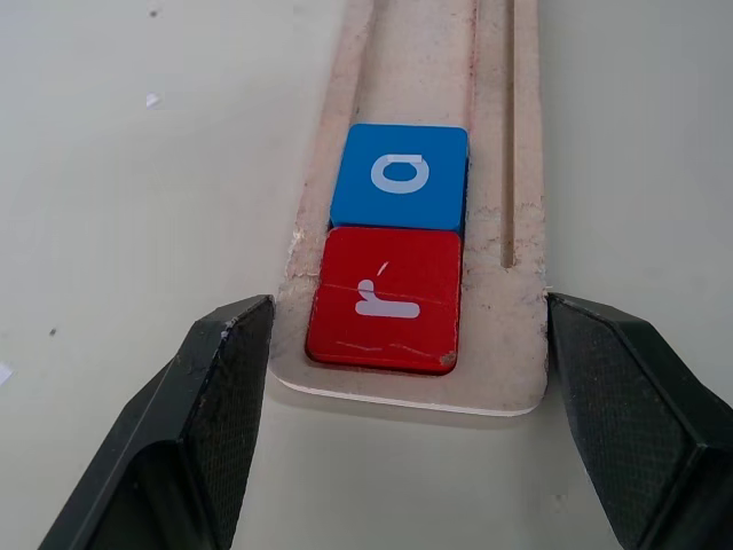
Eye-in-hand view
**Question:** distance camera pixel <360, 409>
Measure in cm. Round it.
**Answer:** 10 cm

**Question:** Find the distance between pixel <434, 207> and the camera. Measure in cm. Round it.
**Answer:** 11 cm

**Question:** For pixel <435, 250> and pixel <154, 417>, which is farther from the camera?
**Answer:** pixel <435, 250>

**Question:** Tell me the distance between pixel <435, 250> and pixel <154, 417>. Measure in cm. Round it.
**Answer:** 7 cm

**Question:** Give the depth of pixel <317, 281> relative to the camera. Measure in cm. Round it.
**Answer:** 11 cm

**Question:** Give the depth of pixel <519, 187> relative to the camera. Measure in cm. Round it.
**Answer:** 11 cm

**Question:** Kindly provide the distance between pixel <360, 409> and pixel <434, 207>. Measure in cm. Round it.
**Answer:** 5 cm

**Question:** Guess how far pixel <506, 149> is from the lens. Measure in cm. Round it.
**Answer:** 12 cm

